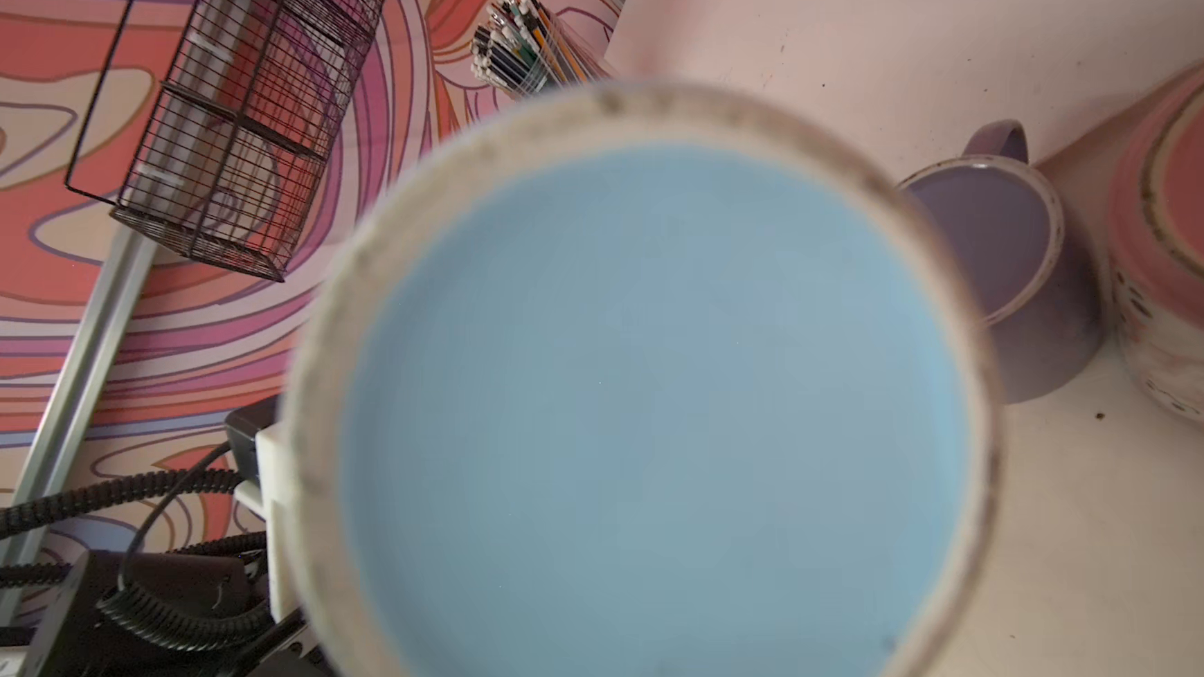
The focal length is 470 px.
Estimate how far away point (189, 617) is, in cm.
20.5
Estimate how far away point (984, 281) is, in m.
0.174
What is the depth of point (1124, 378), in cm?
20.1
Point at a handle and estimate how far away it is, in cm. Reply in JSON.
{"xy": [999, 140], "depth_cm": 20.5}
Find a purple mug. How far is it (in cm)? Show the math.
Location: (990, 201)
Opposite edges: (964, 151), (1072, 376)
Size in the image = √((1072 - 964)² + (376 - 151)²) = 250 px
Real size ≈ 10.5 cm
Distance = focal length × real size / size in the image = 470 × 10.5 / 250 = 19.7 cm
